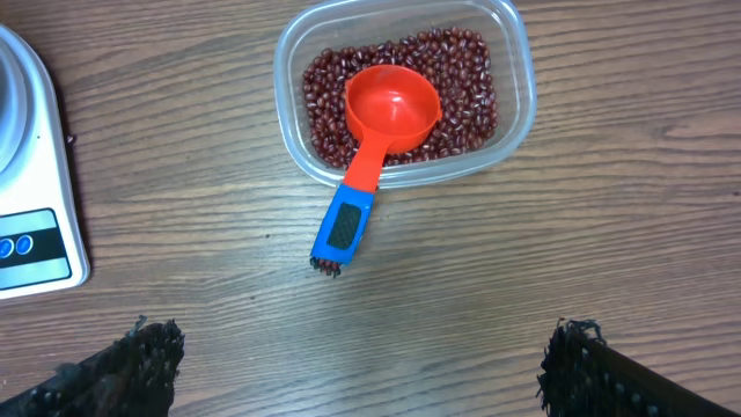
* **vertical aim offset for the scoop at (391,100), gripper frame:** up 1.1 inches
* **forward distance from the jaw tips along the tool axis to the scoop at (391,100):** 8.3 inches
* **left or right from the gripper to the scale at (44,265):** left
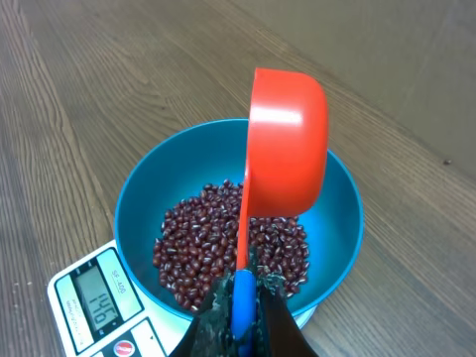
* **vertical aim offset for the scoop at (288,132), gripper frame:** up 1.6 inches
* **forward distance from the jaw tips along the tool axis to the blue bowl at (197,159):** 7.6 inches
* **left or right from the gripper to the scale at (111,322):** left
